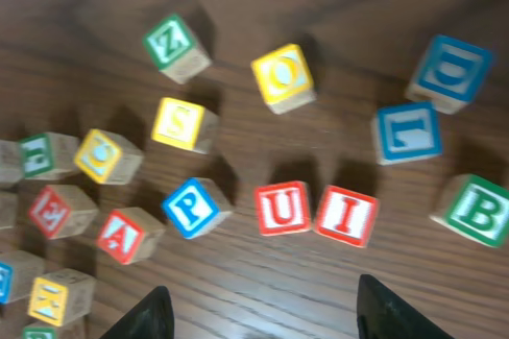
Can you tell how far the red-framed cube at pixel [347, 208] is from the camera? Estimated at 196 mm.
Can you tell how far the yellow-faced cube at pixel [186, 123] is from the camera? Estimated at 222 mm.
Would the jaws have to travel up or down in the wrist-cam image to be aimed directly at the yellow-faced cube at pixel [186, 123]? Up, in its own frame.
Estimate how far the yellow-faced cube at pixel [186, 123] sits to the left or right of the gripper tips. 46 mm left.
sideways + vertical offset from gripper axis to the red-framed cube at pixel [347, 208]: The gripper should go 53 mm right and 22 mm down.
